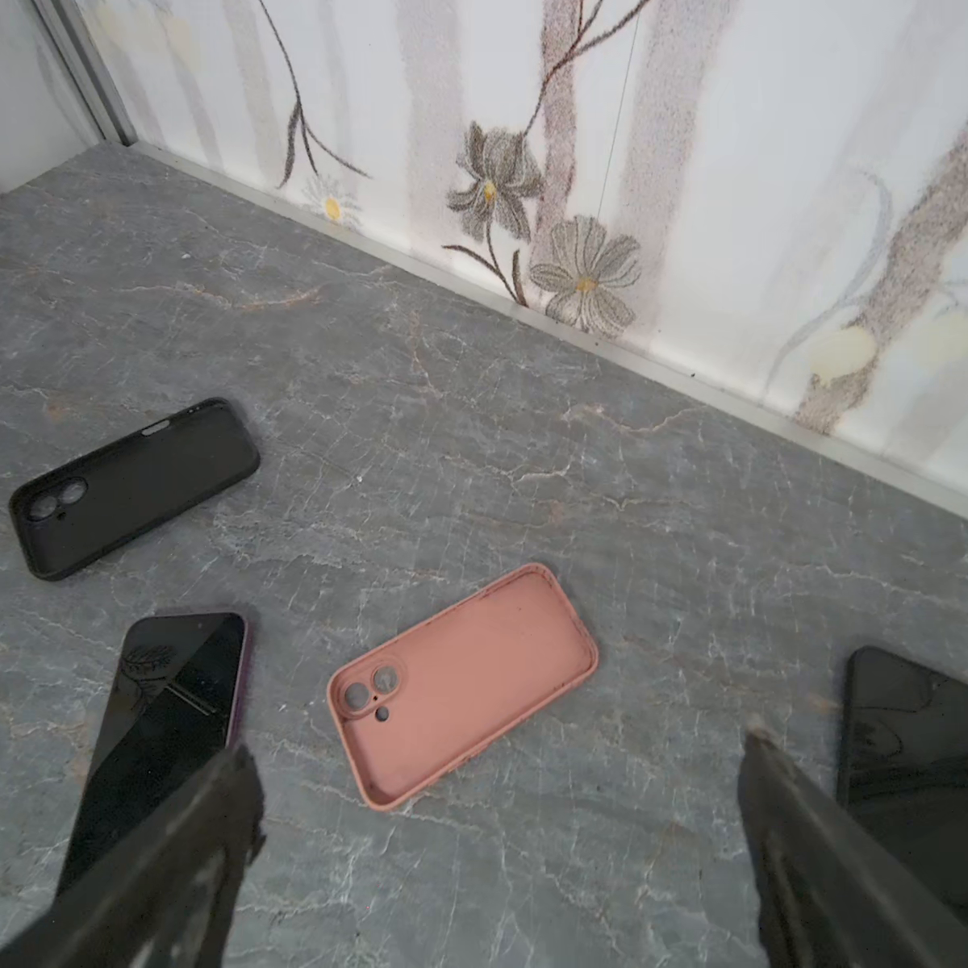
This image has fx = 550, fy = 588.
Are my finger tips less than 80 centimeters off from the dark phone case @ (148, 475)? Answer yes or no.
Yes.
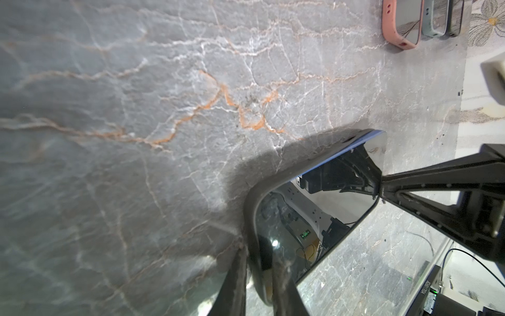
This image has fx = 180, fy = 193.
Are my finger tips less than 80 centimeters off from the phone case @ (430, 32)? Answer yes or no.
Yes.
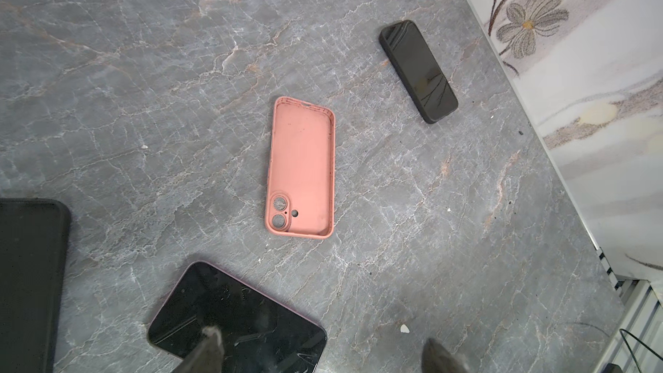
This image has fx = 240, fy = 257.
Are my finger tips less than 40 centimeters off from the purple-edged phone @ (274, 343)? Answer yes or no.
Yes.
